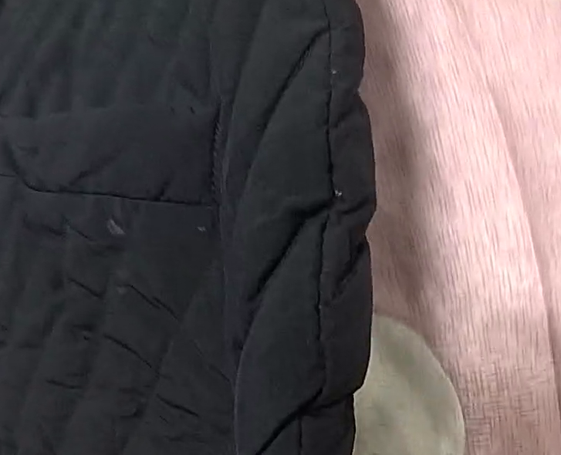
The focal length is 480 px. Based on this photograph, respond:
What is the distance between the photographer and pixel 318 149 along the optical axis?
0.313 feet

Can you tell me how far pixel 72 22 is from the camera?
157 millimetres

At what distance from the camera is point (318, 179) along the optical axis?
93mm

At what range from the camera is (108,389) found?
5.76 inches

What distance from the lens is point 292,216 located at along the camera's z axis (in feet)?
0.302

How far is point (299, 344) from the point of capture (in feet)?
0.275
